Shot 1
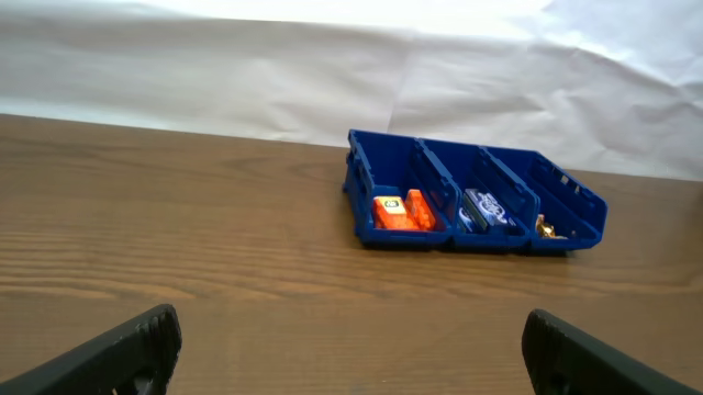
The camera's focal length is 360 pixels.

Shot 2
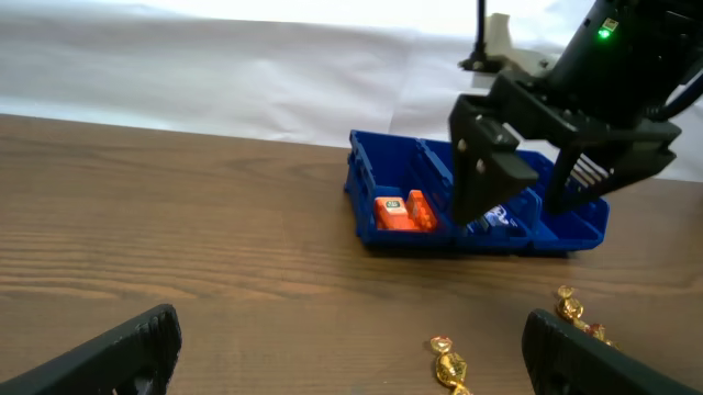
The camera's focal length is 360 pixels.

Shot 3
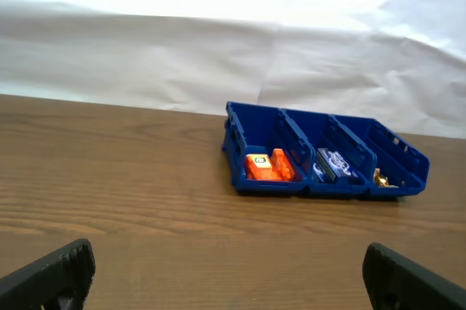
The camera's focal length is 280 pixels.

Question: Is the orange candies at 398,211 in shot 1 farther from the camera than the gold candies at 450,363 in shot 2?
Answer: Yes

